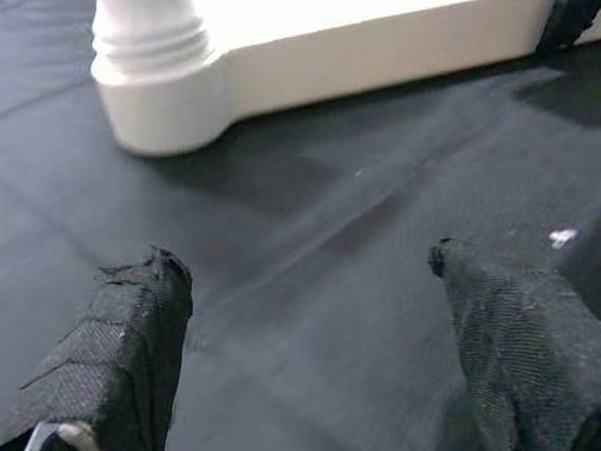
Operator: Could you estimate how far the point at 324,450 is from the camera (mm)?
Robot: 133 mm.
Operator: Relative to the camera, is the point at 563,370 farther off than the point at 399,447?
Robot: No.
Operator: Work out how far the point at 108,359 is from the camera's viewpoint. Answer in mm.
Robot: 69 mm.
